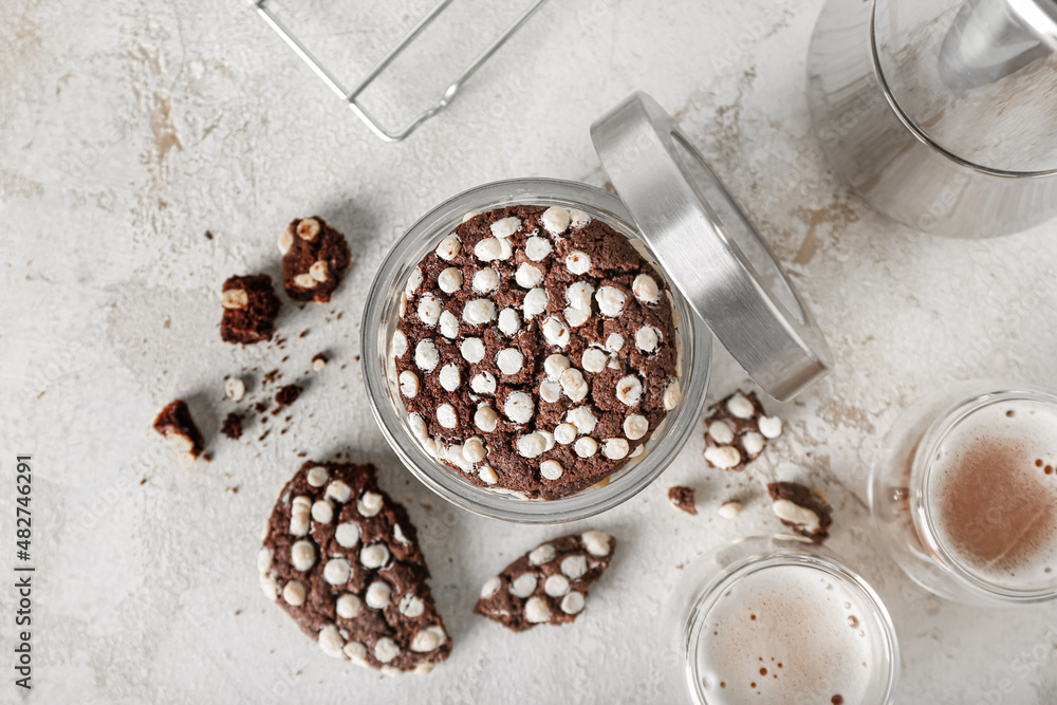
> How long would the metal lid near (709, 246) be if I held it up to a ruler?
Approx. 9.6 centimetres.
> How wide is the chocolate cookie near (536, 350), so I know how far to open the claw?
Approx. 8.8 centimetres.
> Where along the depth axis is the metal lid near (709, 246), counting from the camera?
Approx. 24.1 centimetres.
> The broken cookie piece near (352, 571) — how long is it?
Approx. 8.0 centimetres.
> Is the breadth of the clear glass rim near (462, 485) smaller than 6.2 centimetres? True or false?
False.
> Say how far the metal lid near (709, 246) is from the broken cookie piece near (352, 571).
Approx. 16.3 centimetres.
